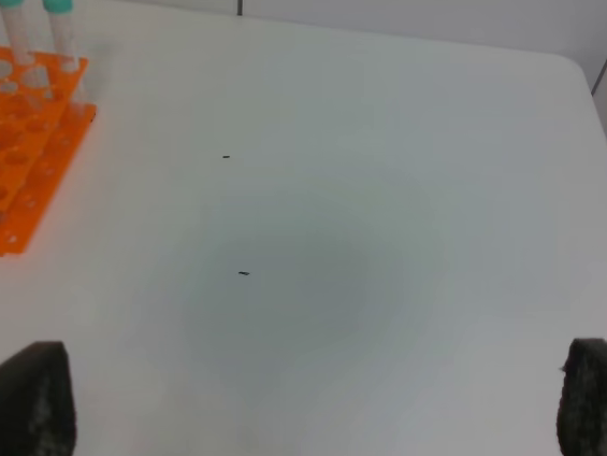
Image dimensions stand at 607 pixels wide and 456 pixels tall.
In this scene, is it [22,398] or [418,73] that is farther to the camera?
[418,73]

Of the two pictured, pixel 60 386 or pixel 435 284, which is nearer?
pixel 60 386

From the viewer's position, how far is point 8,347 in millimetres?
417

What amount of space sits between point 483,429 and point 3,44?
21.05 inches

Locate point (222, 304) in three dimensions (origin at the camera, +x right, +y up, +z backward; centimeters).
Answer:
(-5.6, -5.3, -45.4)

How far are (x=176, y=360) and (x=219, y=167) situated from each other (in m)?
0.183

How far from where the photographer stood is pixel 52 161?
0.512 metres

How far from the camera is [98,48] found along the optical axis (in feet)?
2.082

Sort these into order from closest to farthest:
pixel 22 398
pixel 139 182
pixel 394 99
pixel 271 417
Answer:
pixel 22 398, pixel 271 417, pixel 139 182, pixel 394 99

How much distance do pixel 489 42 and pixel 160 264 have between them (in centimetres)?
44.0

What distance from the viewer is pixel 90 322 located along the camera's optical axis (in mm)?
434

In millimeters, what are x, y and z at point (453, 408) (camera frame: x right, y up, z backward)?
(95, -114, -421)

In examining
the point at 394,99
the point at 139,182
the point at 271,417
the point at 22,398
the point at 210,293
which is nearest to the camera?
the point at 22,398

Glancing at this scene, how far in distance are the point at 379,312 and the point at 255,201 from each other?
0.136m

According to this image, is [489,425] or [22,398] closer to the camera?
[22,398]

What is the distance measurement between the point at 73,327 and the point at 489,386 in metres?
0.274

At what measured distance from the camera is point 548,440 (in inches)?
16.23

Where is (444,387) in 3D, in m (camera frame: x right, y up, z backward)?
(0.091, -0.104, -0.429)

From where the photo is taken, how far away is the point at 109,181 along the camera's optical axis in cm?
52.0

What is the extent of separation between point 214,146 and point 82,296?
0.583 feet

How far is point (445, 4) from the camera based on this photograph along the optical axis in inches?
26.47

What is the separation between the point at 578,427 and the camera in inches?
4.49

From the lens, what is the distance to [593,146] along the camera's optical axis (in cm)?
61.2
